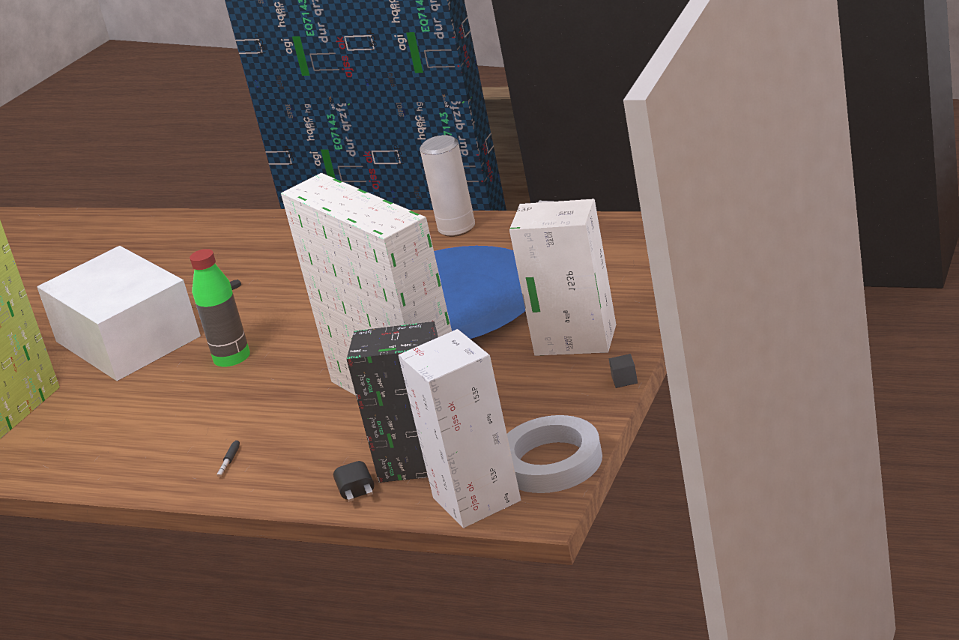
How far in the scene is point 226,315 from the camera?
2315mm

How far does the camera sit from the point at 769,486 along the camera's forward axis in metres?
2.018

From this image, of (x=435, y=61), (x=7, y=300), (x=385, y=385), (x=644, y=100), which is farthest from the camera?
(x=435, y=61)

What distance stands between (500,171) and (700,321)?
238.2 centimetres

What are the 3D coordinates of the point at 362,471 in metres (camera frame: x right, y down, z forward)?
(-0.131, 0.169, 2.045)

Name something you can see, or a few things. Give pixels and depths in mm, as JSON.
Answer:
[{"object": "bottle", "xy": [218, 311], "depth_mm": 2308}, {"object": "can", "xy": [447, 185], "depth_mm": 2499}]

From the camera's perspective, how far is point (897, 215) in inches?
137.74

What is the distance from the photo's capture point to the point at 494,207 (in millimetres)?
3748

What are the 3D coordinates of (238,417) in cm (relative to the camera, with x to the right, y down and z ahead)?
(-29.3, 11.9, 223.5)

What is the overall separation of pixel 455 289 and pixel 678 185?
766 mm

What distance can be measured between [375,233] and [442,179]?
0.508m

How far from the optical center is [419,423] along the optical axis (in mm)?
1949

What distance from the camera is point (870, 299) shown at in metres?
3.567

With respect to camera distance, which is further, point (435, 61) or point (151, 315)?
point (435, 61)

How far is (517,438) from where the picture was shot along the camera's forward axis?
80.31 inches

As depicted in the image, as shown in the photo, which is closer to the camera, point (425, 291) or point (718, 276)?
point (718, 276)

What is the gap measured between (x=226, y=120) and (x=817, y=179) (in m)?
3.009

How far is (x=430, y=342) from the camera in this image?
192.9 centimetres
